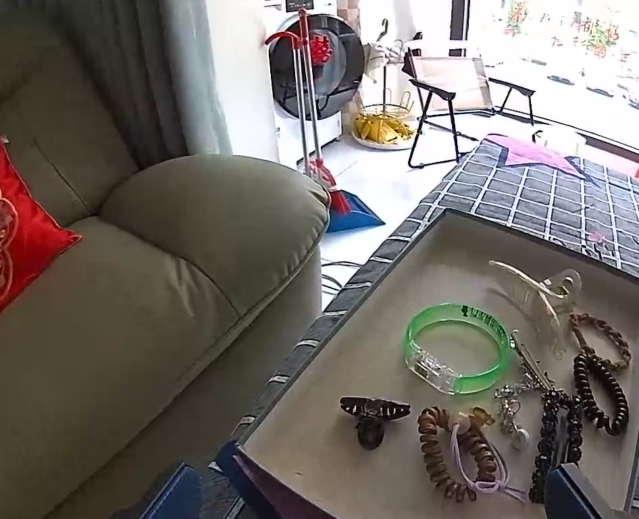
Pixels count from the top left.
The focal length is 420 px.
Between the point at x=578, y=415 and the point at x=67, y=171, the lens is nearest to the point at x=578, y=415.
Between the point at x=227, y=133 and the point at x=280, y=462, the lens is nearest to the point at x=280, y=462.
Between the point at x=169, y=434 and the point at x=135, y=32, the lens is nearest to the point at x=169, y=434.
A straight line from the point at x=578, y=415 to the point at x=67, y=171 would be ninety-nine centimetres long.
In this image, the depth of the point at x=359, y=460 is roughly twenty-two centimetres.
